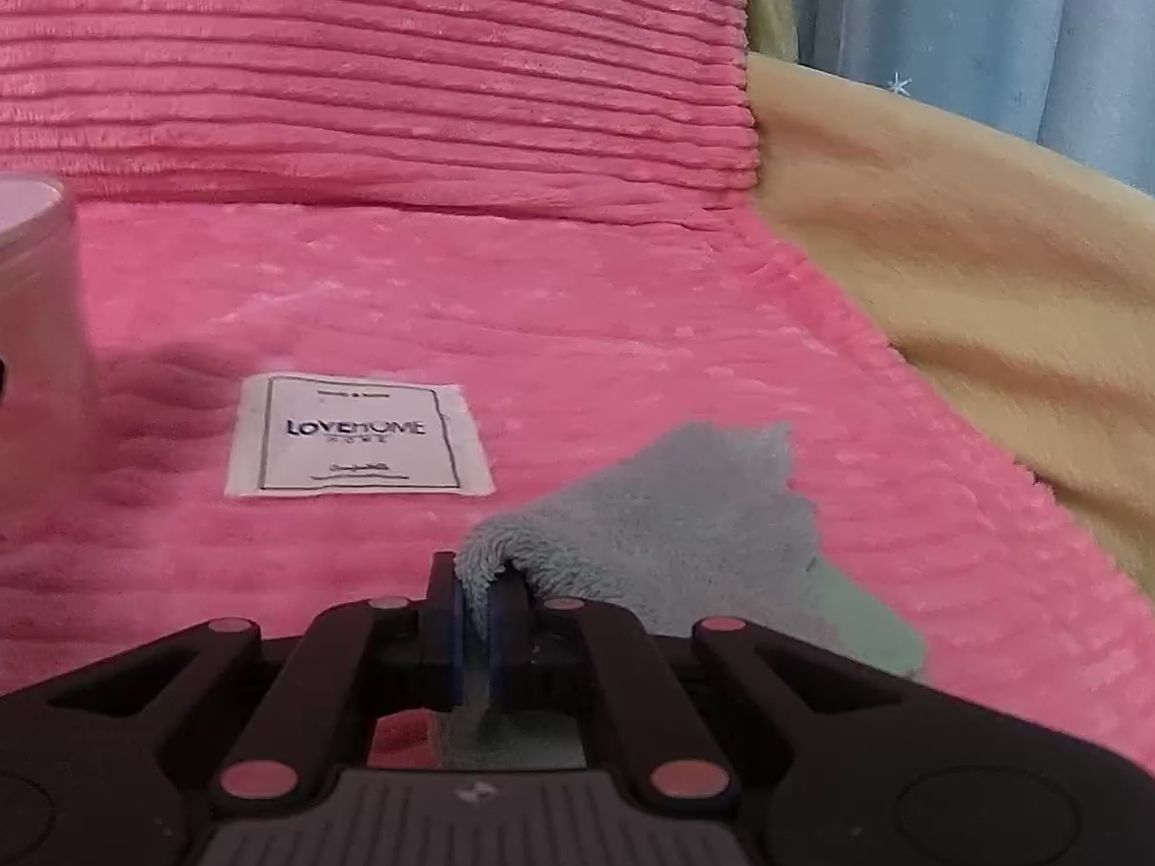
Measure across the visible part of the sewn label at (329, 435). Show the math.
True size ~ 8.6 cm
Opposite edges: (233, 435), (478, 435)
Size in pixels = 478 - 233 = 245 px
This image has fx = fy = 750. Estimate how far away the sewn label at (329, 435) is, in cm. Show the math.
Distance from the camera = focal length * true size / size in pixels = 750 * 8.6 / 245 = 26.3 cm
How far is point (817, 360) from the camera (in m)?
0.367
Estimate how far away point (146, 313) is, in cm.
30.9
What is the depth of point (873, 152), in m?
0.419
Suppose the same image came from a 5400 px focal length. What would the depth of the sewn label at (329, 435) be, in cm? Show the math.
Distance from the camera = focal length * true size / size in pixels = 5400 * 8.6 / 245 = 189.6 cm
